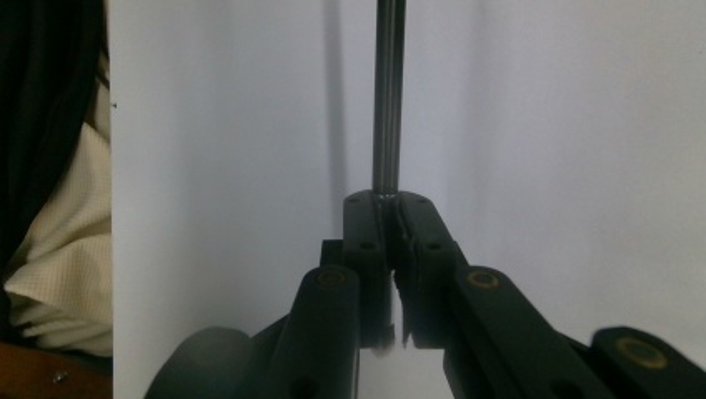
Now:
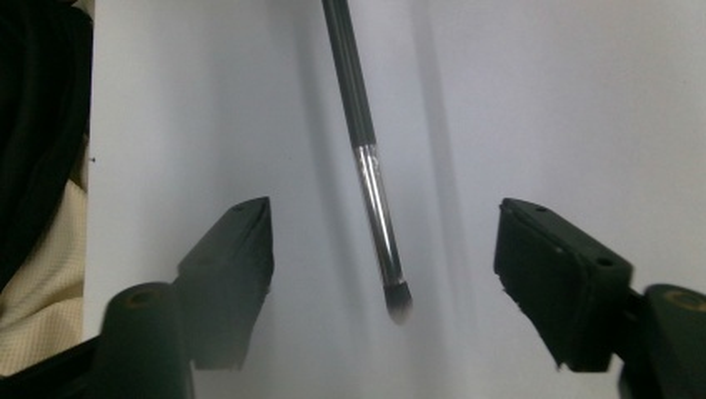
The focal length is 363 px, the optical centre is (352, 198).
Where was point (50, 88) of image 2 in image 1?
[59, 27]
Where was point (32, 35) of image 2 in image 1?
out of view
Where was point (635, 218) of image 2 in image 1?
[627, 183]
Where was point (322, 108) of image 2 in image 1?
[337, 63]
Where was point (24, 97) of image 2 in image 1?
[34, 35]
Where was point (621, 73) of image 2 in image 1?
[635, 39]
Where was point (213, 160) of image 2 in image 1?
[231, 110]
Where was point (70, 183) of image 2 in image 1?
[86, 126]
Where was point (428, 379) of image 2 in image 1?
hidden
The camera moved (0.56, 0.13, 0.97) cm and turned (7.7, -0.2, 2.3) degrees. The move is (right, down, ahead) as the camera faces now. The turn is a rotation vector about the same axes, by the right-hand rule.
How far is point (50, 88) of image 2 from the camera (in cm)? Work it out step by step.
Match in image 1: (59, 27)
Lens distortion: small
Corrected for the turn = (59, 27) rotated by (-7.7, 0.2, -2.3) degrees = (70, 95)
Shift in x = 70 - 50 = 20 px
Pixels from centre = 70 - 352 = -282 px
Depth = (focal length × move right - pixels from centre × move ahead) / shift = (363 × 0.56 - (-282) × 0.97) / 20 = (203.28 - (-273.54)) / 20 = 476.82 / 20 = 23.8 cm
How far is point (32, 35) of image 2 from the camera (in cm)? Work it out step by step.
Match in image 1: out of view, so can't triangulate
Estimated depth ≈ 24.4 cm
